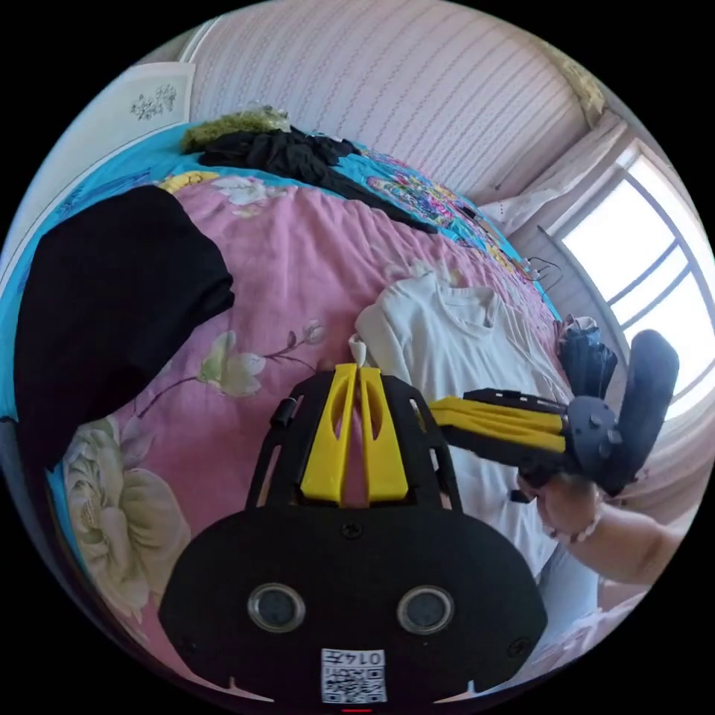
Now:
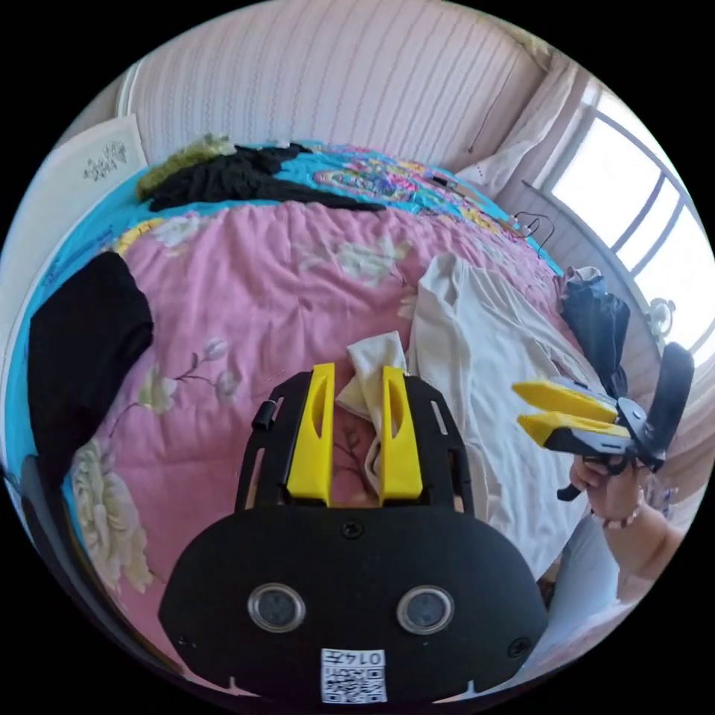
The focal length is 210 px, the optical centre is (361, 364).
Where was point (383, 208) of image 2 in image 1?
[435, 231]
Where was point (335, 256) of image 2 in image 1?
[411, 269]
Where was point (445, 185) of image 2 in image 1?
[472, 217]
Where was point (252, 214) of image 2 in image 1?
[325, 201]
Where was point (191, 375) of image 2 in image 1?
[286, 356]
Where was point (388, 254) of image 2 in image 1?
[446, 278]
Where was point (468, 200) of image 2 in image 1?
[490, 237]
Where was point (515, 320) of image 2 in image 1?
[529, 355]
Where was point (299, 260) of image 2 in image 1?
[383, 264]
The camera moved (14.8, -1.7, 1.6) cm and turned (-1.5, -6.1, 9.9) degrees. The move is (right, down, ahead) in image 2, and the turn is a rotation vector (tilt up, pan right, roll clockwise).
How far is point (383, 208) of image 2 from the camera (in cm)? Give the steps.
In image 1: (435, 231)
Lens distortion: too large to triangulate
Estimated depth ≈ 50.7 cm
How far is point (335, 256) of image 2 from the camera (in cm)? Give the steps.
In image 1: (411, 269)
Lens distortion: too large to triangulate
Estimated depth ≈ 35.1 cm
